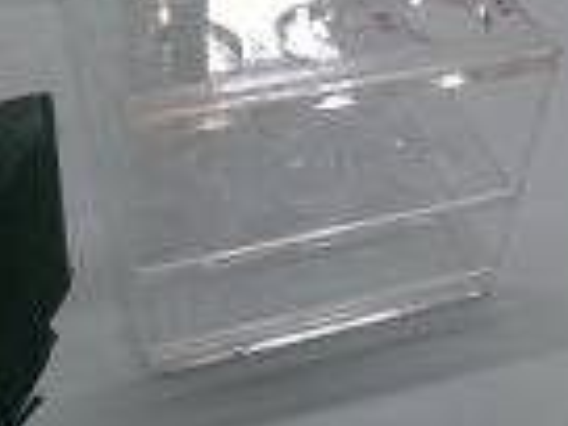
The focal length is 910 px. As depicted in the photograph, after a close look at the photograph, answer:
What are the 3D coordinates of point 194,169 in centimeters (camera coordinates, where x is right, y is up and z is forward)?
(-1.6, 0.8, 16.2)

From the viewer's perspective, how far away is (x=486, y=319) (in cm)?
20.7

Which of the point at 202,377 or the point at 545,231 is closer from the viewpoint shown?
the point at 202,377

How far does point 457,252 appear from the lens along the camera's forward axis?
0.647ft

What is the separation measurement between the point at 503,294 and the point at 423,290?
21 millimetres

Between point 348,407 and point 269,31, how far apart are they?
81 mm

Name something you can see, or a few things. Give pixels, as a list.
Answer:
- clear plastic rack (327, 152)

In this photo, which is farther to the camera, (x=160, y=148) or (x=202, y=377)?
(x=202, y=377)

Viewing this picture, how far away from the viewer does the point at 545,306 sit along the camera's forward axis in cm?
21.0

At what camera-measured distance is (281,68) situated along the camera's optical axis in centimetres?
15.3

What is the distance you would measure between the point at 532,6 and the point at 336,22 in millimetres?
147

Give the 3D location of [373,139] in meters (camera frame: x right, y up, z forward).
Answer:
(0.017, 0.014, 0.173)

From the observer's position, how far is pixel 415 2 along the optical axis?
0.554 feet

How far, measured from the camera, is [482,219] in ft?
0.621

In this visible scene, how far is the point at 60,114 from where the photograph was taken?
247 mm

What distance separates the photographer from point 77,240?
220mm

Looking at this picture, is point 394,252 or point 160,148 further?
point 394,252

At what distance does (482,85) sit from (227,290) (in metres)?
0.070
